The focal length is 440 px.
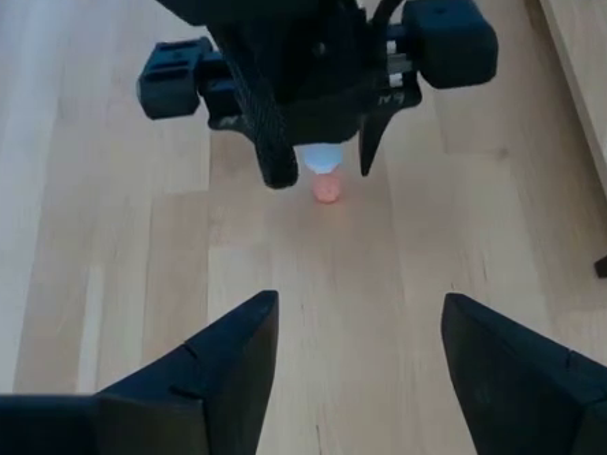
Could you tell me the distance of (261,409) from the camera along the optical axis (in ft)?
0.289

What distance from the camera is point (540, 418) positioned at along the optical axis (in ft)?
0.212

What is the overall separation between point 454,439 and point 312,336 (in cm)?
11.1

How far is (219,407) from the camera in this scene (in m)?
0.063

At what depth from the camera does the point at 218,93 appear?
23.7cm

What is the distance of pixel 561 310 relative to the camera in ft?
0.945

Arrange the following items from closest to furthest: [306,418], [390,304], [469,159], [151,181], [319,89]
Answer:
[319,89]
[306,418]
[390,304]
[469,159]
[151,181]

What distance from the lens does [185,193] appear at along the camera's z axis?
0.358 m

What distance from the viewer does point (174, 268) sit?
0.336 metres

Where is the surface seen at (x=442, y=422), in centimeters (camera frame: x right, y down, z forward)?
(8.8, 12.4, 27.4)

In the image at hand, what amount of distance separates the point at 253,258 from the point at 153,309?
8.1cm

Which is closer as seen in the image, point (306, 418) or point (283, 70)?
point (283, 70)

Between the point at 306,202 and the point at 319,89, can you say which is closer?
the point at 319,89

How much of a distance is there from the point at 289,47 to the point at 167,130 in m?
0.234

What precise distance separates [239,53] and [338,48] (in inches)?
1.50

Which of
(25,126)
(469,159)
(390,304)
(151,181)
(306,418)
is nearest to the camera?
(306,418)

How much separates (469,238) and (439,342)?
0.078m

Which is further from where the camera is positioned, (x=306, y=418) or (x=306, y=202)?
(x=306, y=202)

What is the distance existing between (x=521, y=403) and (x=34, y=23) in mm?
535

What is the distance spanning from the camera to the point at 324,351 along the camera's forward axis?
0.299m

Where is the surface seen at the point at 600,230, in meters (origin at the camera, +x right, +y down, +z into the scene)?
(0.212, 0.002, 0.304)

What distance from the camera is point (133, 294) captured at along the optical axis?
0.332 metres

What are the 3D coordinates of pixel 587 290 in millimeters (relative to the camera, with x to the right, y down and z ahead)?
(193, 43, 291)
